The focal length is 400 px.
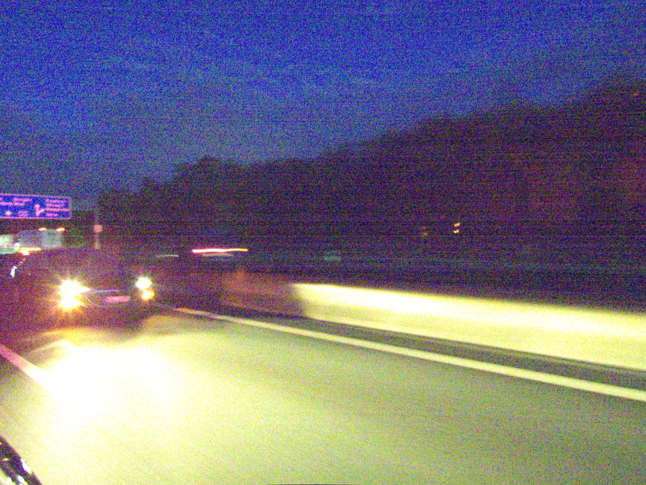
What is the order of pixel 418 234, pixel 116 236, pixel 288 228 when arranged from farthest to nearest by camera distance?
pixel 116 236 → pixel 288 228 → pixel 418 234

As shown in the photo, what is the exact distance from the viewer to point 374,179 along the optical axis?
42.1 meters

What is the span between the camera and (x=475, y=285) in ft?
20.8

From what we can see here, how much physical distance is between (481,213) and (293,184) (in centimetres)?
1883

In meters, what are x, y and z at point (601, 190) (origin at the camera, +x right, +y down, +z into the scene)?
(17.30, -3.11, 25.40)

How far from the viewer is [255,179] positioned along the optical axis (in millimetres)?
43217

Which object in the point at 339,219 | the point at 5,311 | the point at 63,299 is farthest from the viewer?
the point at 339,219

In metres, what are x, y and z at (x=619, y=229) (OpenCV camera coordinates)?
(17.55, -0.75, 24.23)

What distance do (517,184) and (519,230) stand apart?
10.8 ft

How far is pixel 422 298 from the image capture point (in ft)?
22.6

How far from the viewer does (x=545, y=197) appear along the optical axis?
27.6 m

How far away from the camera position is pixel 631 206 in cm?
2400

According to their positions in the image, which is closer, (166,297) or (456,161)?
(166,297)

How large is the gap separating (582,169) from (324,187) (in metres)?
22.5

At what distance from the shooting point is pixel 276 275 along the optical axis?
9.28 m

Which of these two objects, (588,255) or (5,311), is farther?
(588,255)

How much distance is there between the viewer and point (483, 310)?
622 cm

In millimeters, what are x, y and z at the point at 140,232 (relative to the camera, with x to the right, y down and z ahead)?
(-28760, -1544, 62714)

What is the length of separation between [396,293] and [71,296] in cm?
889

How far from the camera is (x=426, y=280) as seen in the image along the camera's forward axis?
23.3 ft

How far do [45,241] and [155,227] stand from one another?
15.7 meters

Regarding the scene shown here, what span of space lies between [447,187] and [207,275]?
25065 millimetres

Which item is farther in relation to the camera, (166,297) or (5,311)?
(166,297)
